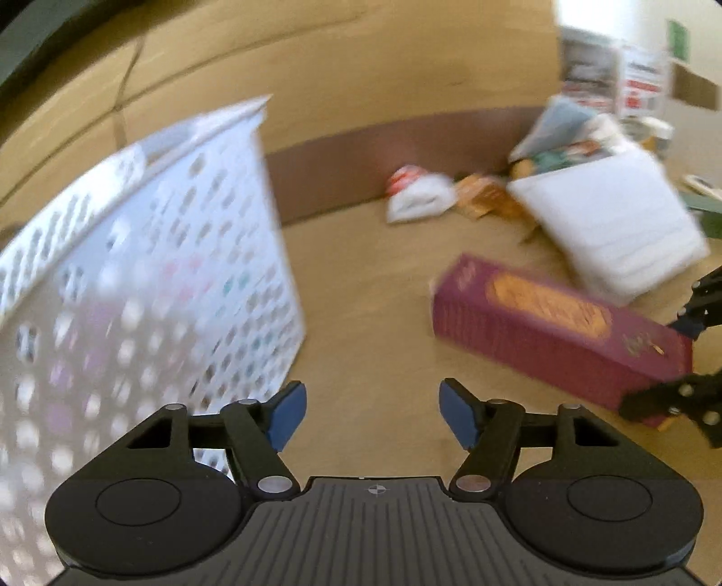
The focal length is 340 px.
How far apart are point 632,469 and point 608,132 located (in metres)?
0.38

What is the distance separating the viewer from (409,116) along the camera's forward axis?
0.987 ft

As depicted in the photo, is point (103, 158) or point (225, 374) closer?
point (225, 374)

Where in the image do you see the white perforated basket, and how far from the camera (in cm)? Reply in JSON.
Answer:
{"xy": [148, 270], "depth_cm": 9.7}

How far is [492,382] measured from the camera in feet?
0.67

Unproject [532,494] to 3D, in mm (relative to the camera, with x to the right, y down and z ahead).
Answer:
(30, 35, 52)

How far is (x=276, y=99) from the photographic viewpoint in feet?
0.84

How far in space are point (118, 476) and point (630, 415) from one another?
0.24 m

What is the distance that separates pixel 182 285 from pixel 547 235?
0.31 m

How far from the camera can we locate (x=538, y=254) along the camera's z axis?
0.919ft

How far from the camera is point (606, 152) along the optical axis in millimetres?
274

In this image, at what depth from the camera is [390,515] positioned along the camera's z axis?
5.0 cm

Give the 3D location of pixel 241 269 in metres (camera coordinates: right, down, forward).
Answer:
(-0.065, -0.019, 0.156)

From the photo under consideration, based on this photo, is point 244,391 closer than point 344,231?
Yes

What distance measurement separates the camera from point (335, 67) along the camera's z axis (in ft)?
0.82

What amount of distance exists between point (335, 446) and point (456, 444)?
0.236 ft

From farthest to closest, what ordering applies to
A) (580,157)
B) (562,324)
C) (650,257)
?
(580,157), (650,257), (562,324)

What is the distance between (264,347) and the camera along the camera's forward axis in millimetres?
192
